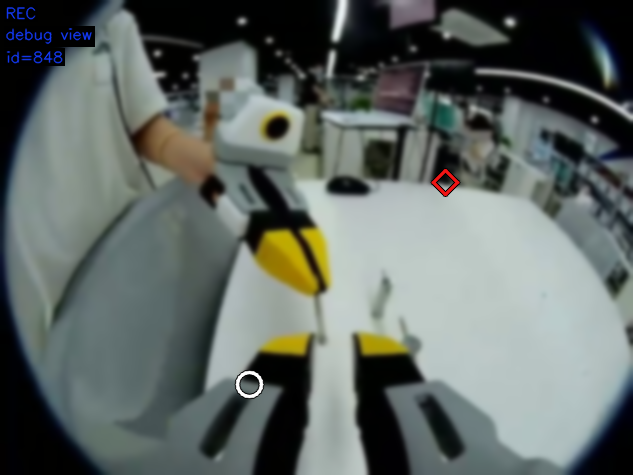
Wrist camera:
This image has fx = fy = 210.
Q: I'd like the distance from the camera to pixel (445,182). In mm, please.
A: 2186 mm, roughly.
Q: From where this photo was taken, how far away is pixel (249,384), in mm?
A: 58 mm.
